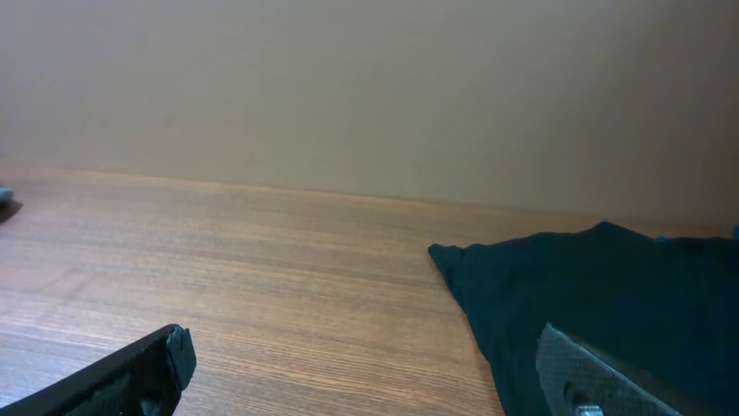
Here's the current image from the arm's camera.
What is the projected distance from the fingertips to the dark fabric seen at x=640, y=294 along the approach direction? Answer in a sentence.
Along the tool axis, the dark fabric sits beyond the tool tip by 25.1cm.
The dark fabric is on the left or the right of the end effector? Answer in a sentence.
The side of the gripper that the dark fabric is on is the right.
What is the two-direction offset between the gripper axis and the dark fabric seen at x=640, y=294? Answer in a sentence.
The in-plane displacement from the gripper axis to the dark fabric seen at x=640, y=294 amounts to 29.0cm to the right and 17.7cm down.
